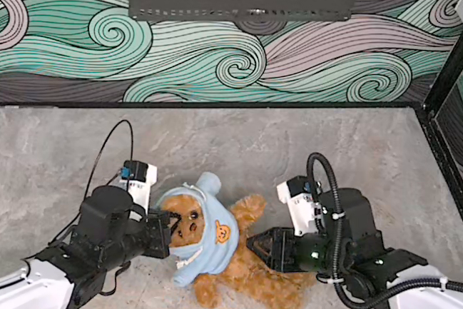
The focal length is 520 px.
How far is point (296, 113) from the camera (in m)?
1.22
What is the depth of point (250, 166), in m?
1.13
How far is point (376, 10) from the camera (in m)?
1.08
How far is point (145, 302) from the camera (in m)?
0.92
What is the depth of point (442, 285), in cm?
56.3
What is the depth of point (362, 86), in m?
1.24
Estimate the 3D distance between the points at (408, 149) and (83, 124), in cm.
73.5
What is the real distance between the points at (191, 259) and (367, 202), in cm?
30.1
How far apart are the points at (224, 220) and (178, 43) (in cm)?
45.9
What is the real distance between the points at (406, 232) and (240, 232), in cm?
37.1
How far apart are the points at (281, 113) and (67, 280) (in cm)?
76.9
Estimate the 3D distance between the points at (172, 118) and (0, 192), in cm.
41.9
